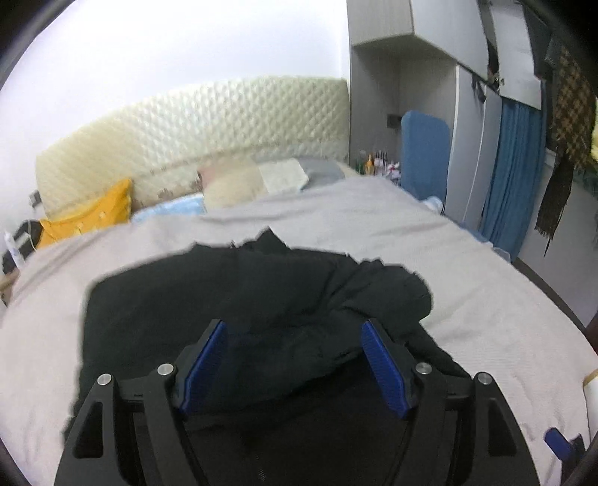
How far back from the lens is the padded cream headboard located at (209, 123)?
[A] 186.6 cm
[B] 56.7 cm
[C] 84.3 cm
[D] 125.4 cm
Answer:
[C]
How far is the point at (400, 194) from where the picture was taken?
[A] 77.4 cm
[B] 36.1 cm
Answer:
[A]
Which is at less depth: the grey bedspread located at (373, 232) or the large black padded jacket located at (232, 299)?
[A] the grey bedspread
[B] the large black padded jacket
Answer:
[B]
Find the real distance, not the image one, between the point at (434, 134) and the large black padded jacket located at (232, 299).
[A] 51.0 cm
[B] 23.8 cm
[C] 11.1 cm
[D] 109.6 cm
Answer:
[D]
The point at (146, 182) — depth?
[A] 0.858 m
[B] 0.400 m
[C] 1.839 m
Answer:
[A]
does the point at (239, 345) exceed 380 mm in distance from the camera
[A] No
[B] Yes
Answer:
[A]
